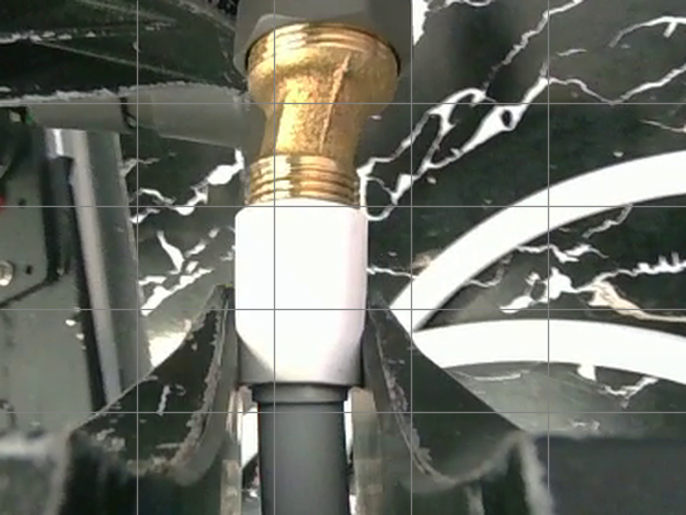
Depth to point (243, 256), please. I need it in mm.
119
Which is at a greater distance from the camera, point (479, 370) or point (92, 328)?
point (92, 328)
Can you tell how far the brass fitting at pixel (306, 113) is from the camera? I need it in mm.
115
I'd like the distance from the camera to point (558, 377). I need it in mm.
258
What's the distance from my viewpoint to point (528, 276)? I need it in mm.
267
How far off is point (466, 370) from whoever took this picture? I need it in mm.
275
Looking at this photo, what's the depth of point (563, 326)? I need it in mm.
254
